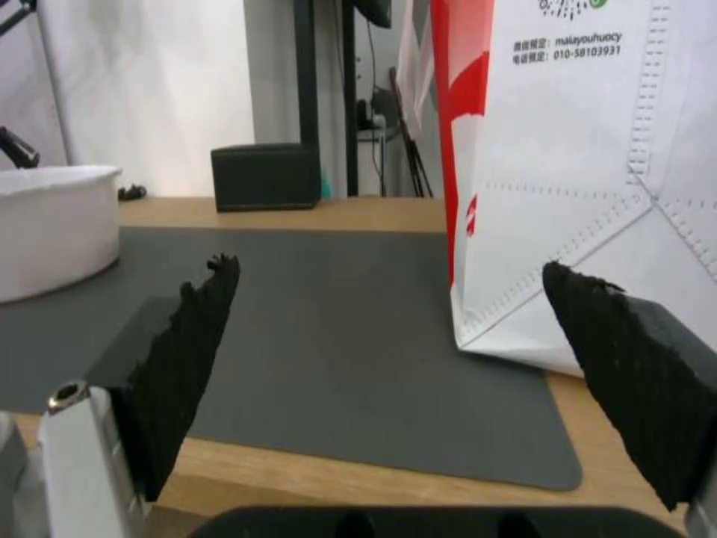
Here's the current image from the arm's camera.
The camera sees the bag seen at 597,187 at a depth of 21.8 cm.
The spot at 43,388 is at a depth of 28.7 cm.
Measured from the camera, the spot at 231,374 is 29.7 cm away.
Relative to the camera, the spot at 267,101 sits at a depth of 93.1 cm.
The spot at 328,104 appears at a camera distance of 136.8 cm.
The depth of the spot at 262,34 is 89.5 cm.
